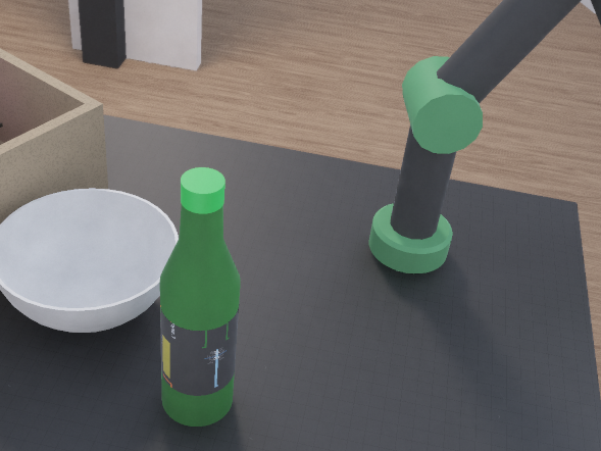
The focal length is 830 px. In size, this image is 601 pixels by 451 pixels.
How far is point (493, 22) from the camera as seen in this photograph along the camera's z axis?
714mm

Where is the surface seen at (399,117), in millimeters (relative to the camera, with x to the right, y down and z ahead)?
(342, -372, 2879)

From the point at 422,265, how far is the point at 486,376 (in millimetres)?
137

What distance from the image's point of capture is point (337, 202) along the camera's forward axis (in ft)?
3.080

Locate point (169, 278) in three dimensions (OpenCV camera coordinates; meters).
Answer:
(-0.094, 0.038, 0.602)

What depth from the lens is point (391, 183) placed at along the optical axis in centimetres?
97.7

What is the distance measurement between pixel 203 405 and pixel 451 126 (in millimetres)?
326

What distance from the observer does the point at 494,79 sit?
2.402 feet

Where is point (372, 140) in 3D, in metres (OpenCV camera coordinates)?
(0.240, -0.282, 2.754)

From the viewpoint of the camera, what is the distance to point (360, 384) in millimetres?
739

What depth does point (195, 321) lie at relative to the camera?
60.8 cm

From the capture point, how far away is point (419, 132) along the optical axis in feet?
2.462

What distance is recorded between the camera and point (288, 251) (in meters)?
0.867

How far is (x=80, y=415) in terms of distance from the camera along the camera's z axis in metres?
0.685
